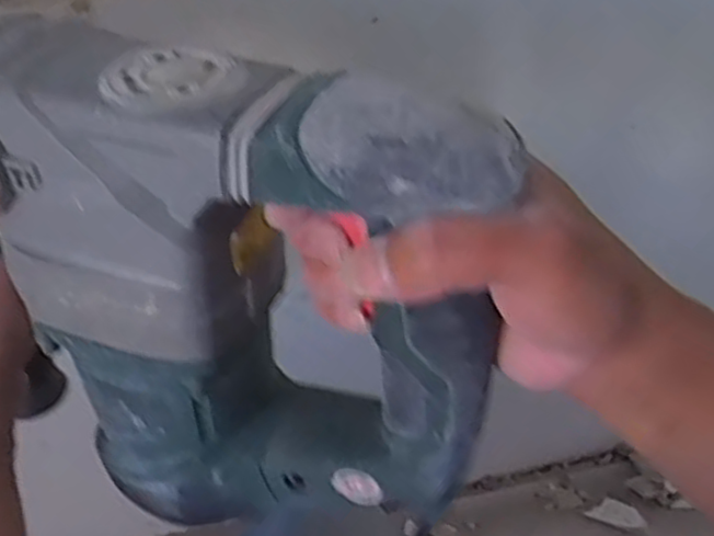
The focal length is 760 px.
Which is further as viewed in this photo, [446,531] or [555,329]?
[446,531]

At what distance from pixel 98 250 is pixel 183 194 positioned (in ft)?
0.14

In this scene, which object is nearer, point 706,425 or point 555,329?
point 555,329

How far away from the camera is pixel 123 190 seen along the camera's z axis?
26.3cm

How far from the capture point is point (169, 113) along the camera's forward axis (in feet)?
0.81

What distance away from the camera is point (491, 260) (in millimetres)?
224

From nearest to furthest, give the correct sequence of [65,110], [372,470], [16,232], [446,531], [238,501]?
[65,110], [16,232], [372,470], [238,501], [446,531]

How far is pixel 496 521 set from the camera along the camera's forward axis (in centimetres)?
95.1

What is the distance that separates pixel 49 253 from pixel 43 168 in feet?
0.11

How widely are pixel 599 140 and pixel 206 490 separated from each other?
88.6cm

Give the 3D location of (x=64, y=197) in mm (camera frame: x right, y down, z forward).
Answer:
(-106, -25, 270)

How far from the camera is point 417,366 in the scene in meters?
0.28

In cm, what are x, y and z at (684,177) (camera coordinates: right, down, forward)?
(48.4, -13.6, 114.7)

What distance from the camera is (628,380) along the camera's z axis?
0.27m

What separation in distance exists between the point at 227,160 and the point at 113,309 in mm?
86

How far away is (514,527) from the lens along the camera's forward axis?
3.102 feet

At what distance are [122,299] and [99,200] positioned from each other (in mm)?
40

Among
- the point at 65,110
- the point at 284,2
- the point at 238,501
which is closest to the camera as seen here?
the point at 65,110

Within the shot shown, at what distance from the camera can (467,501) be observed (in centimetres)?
96.5

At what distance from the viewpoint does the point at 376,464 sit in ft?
1.07

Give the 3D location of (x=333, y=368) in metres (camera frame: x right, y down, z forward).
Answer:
(-0.012, 0.049, 0.373)

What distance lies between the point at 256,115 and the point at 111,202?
64mm

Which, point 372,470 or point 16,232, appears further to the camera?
point 372,470
